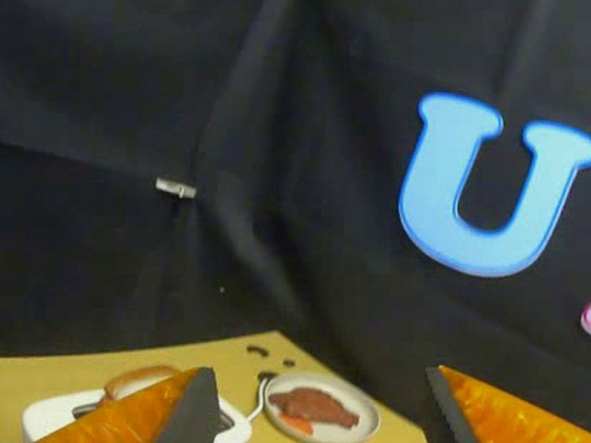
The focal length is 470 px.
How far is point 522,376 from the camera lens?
0.67 m

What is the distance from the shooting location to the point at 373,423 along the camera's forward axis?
700mm

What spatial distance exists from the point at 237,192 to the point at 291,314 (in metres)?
0.34

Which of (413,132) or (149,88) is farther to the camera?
(149,88)

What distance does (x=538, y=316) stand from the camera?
2.164 ft

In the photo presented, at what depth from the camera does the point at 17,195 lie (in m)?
0.82

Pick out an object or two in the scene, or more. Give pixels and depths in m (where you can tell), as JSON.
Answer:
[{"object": "small plate", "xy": [322, 412], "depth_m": 0.703}, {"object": "bread slice", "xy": [139, 379]}]

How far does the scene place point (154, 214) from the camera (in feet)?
3.50

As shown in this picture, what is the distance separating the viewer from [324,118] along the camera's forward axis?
96.1 centimetres

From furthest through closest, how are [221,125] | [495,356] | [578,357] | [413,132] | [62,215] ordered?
[221,125] → [62,215] → [413,132] → [495,356] → [578,357]

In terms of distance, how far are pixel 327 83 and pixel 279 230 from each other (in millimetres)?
379

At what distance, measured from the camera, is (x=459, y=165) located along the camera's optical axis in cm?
76.3

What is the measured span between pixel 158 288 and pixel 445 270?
71.3 centimetres

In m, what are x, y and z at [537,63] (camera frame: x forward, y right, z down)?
(0.674, 0.404, -0.301)

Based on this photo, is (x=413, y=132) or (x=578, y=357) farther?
(x=413, y=132)

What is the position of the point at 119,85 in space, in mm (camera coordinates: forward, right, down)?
(892, -371, -316)

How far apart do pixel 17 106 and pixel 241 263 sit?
62.1cm

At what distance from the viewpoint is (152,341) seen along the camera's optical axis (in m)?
1.17
